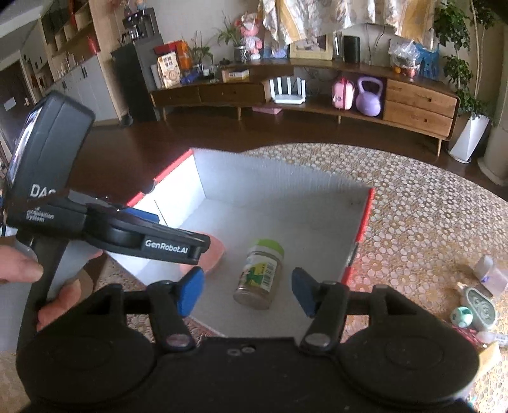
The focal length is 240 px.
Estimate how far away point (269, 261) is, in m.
0.275
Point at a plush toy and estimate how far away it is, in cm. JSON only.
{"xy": [249, 29], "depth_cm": 138.9}
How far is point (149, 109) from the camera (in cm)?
207.1
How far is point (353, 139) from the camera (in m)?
1.442
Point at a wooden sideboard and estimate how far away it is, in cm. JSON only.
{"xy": [420, 105], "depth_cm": 106.1}
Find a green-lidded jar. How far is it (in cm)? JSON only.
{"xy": [260, 278], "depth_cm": 25.8}
